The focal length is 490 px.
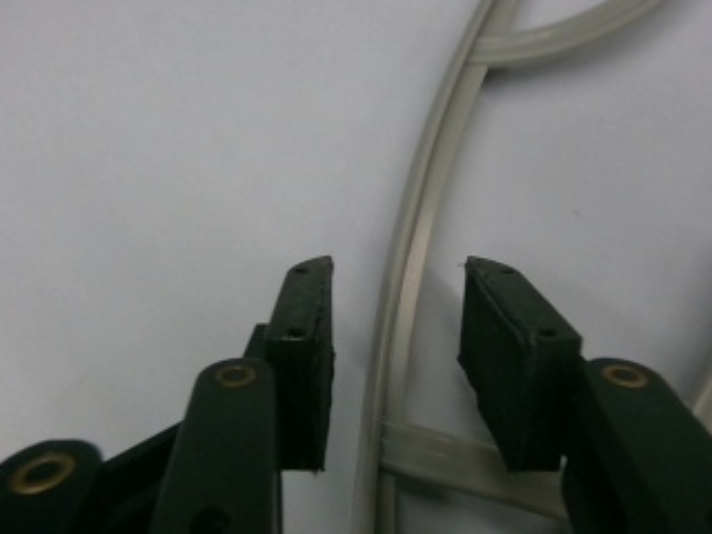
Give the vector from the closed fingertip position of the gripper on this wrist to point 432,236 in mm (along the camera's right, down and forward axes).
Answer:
(10, -14, 11)

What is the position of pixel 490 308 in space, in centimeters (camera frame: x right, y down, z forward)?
(2.2, 0.7, 7.9)

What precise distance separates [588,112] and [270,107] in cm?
8.8

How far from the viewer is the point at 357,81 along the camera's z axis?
0.138m

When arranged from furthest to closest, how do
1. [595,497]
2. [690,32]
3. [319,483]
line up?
1. [690,32]
2. [319,483]
3. [595,497]

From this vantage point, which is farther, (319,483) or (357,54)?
(357,54)

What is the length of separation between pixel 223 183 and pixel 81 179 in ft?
0.138

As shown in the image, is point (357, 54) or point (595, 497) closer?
point (595, 497)

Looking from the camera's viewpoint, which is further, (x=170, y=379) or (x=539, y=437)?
(x=170, y=379)

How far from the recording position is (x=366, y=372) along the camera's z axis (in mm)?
116

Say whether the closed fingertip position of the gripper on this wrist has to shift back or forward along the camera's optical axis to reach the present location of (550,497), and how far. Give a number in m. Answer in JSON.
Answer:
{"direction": "back", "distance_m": 0.028}

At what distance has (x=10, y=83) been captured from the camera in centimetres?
14.9

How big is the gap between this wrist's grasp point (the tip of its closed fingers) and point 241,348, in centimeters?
4.1

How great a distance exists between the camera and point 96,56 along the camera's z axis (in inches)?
5.85

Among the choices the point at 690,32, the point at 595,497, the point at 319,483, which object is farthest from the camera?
the point at 690,32

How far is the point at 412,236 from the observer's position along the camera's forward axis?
0.120 m

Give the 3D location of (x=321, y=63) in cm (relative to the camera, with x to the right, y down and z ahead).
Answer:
(-1.0, -5.9, 14.1)

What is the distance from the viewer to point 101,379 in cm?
12.1

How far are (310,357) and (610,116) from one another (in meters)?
0.108

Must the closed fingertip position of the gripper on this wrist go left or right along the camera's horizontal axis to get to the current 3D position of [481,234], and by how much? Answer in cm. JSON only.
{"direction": "right", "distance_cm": 2.3}

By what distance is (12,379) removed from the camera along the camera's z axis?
12.3 cm

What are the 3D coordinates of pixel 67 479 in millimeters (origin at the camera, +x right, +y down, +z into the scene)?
(-33, 24, 55)

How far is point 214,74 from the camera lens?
143 millimetres

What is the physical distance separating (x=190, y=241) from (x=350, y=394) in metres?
0.059

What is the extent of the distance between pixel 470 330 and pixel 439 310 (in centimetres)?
3.0

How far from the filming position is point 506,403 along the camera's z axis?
0.075m

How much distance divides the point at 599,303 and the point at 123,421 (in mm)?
119
